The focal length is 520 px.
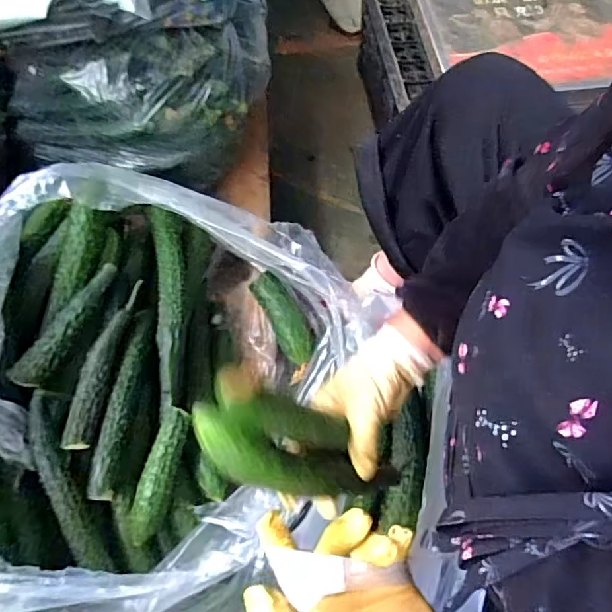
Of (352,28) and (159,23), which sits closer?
(159,23)

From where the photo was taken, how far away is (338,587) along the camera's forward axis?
0.371 meters

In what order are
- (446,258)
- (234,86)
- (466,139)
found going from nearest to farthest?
(446,258) < (466,139) < (234,86)

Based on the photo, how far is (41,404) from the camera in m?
0.590

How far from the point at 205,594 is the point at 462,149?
505 millimetres

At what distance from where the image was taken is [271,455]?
38.1 centimetres

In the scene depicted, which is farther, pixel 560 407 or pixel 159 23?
pixel 159 23

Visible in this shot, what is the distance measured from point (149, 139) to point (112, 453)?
0.408 m

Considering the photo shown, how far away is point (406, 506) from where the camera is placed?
2.048ft

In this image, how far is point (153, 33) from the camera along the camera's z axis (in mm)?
708

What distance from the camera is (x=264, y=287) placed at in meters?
0.733

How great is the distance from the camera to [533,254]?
223 mm

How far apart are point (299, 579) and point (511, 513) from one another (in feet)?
0.698

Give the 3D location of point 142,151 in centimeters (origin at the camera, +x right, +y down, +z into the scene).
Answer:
(-22.0, -22.0, 74.5)

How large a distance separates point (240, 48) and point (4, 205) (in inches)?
15.83

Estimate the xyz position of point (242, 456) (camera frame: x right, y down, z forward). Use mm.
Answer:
(-39, 100, 372)

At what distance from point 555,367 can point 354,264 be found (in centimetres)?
77.6

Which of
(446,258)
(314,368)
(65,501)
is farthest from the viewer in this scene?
(314,368)

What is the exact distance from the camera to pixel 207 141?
74.1 centimetres

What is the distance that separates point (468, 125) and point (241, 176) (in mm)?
448

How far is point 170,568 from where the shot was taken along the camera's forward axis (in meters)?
0.524

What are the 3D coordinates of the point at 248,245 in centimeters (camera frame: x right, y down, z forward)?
(-6.4, -7.7, 64.6)
